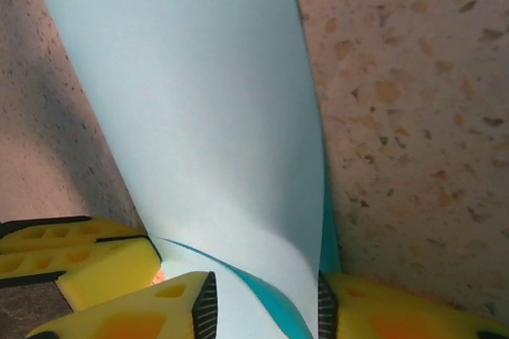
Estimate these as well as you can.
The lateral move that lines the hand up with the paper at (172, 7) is 0.022 m left.
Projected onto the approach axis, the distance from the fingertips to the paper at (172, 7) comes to 0.030 m.
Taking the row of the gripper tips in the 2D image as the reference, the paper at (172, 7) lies above it.
